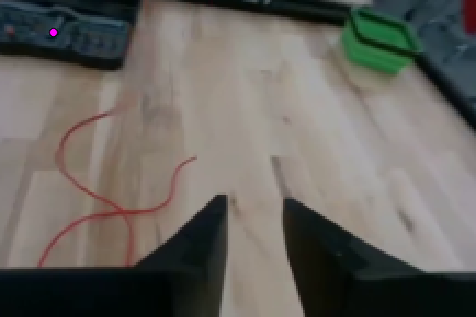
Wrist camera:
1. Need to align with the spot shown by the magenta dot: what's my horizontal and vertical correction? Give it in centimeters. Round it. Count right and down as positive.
[-21, -8]
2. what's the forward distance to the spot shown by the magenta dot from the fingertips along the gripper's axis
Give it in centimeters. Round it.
26
